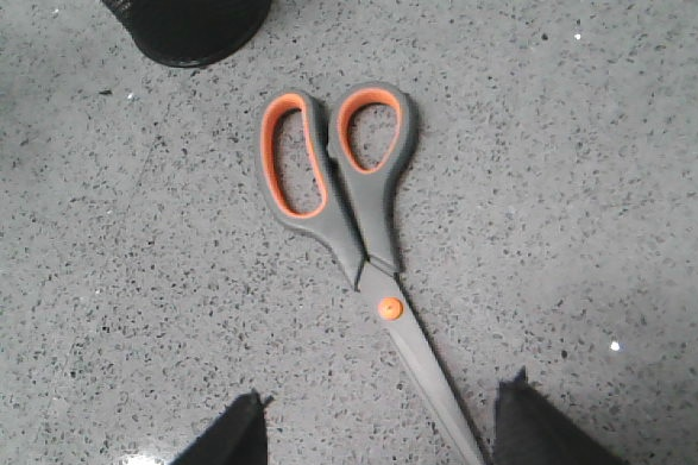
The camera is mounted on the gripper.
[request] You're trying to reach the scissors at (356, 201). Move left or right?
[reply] Left
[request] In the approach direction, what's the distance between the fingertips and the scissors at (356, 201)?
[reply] 15.7 centimeters
